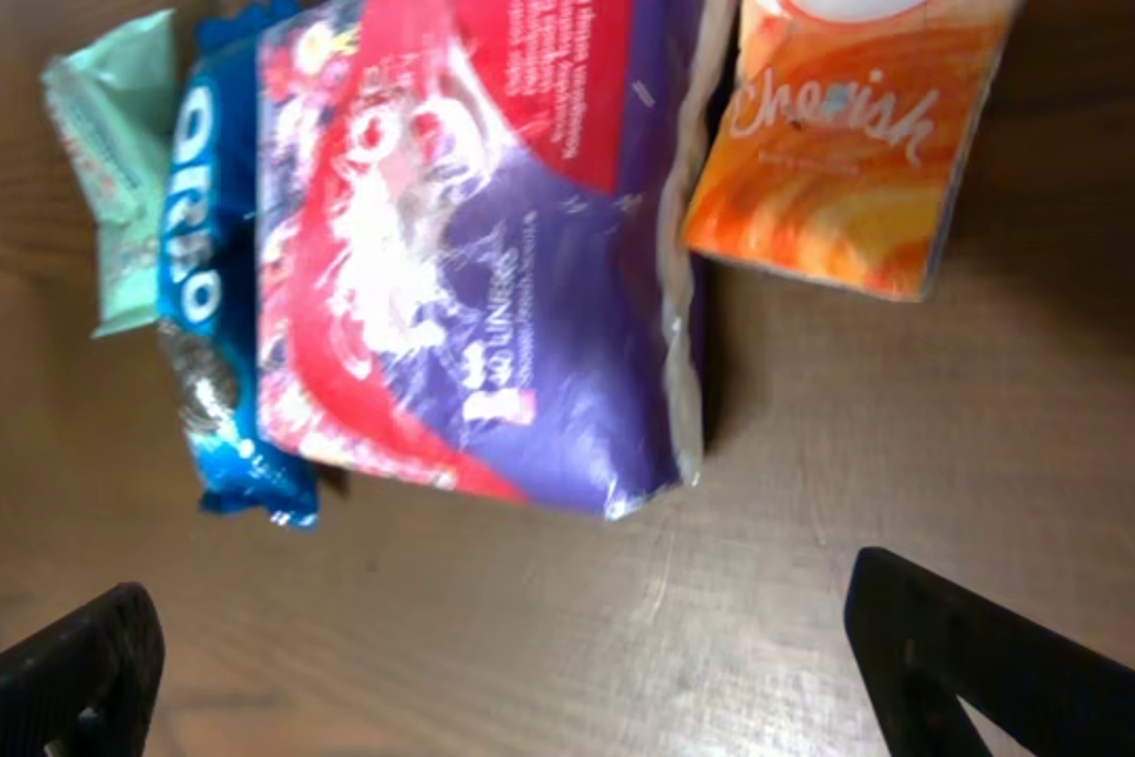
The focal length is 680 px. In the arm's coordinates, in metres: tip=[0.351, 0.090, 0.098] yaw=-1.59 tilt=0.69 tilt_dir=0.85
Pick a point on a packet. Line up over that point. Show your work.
Packet: at (864, 72)
Going straight down, the gripper lands at: (695, 505)
Error right in the picture ≈ 0.041 m
Error up in the picture ≈ 0.094 m
Picture right, in the arm's axes = (cos(yaw), sin(yaw)) = (cos(-1.59), sin(-1.59)) = (-0.019, -1.000)
Picture up, in the arm's axes = (-sin(yaw), cos(yaw)) = (1.000, -0.019)
Move = error right · picture right + error up · picture up = 0.041 · (-0.019, -1.000) + 0.094 · (1.000, -0.019) = (0.093, -0.043) m
Goal = tip + move = (0.351, 0.090) + (0.093, -0.043) = (0.444, 0.047) m
Distance to move = √(0.093² + (-0.043)²) = 0.102 m
Lined up already (within 0.02 m)? 0.102 ≥ 0.02, so no
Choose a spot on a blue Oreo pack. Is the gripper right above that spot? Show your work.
Blue Oreo pack: at (253, 476)
Going straight down, the gripper lands at: (695, 505)
Error right in the picture ≈ -0.144 m
Error up in the picture ≈ -0.001 m
Picture right, in the arm's axes = (cos(yaw), sin(yaw)) = (cos(-1.59), sin(-1.59)) = (-0.019, -1.000)
Picture up, in the arm's axes = (-sin(yaw), cos(yaw)) = (1.000, -0.019)
Move = error right · picture right + error up · picture up = -0.144 · (-0.019, -1.000) + (-0.001) · (1.000, -0.019) = (0.002, 0.144) m
Goal = tip + move = (0.351, 0.090) + (0.002, 0.144) = (0.353, 0.234) m
Distance to move = √(0.002² + 0.144²) = 0.144 m
Lined up (within 0.02 m)? 0.144 ≥ 0.02, so no
